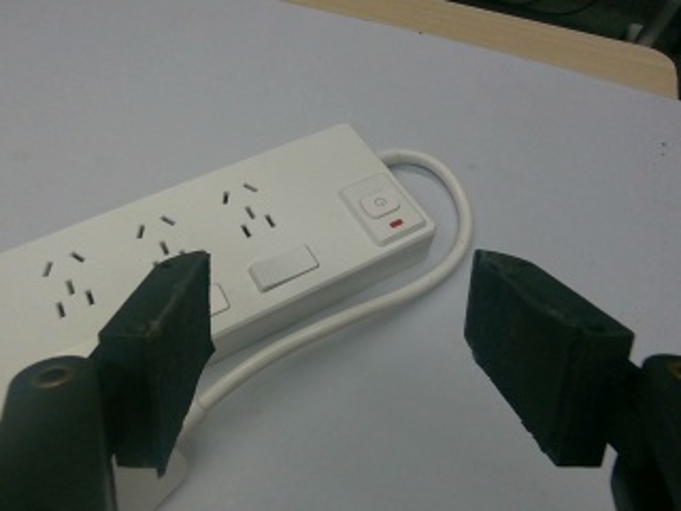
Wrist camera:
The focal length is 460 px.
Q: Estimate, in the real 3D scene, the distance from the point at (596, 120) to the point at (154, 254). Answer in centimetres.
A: Around 29.2 centimetres, point to point.
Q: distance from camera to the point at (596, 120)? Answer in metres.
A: Roughly 0.320 metres.
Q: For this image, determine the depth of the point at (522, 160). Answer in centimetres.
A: The camera is 29.4 centimetres from the point at (522, 160).
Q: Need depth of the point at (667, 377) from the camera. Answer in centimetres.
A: Estimated at 6.9 centimetres.
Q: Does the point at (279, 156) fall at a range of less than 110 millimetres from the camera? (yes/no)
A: No
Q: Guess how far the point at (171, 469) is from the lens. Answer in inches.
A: Roughly 6.6 inches from the viewpoint.
